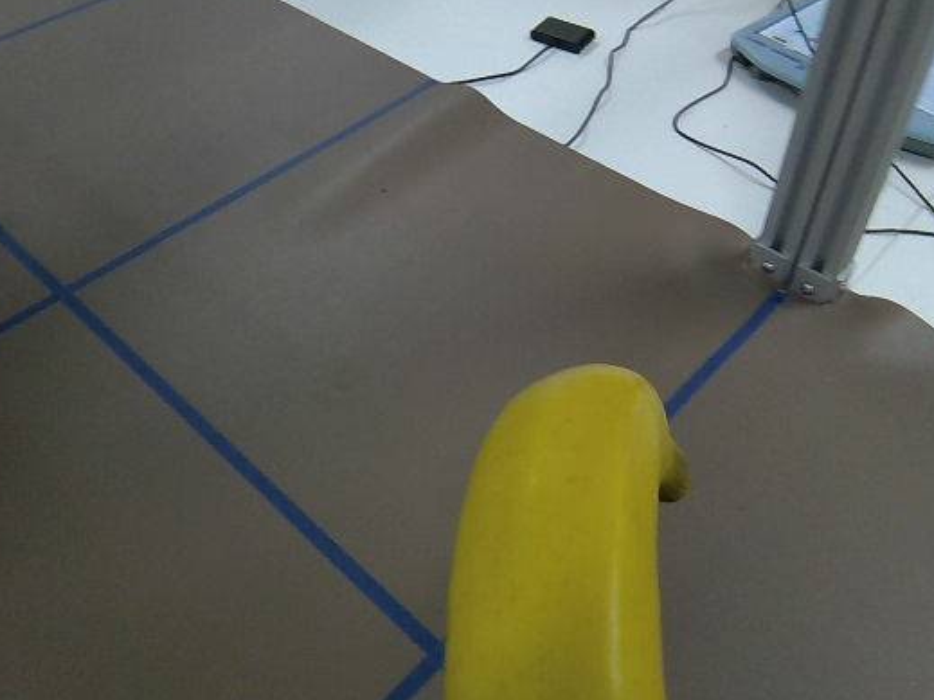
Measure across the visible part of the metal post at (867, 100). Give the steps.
Real size ≈ 6.1 cm
Edges: (811, 78), (908, 117)
Size in pixels = √((908 − 811)² + (117 − 78)²) = 105 px
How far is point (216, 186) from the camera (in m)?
0.704
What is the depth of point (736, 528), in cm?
48.9
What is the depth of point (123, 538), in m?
0.488
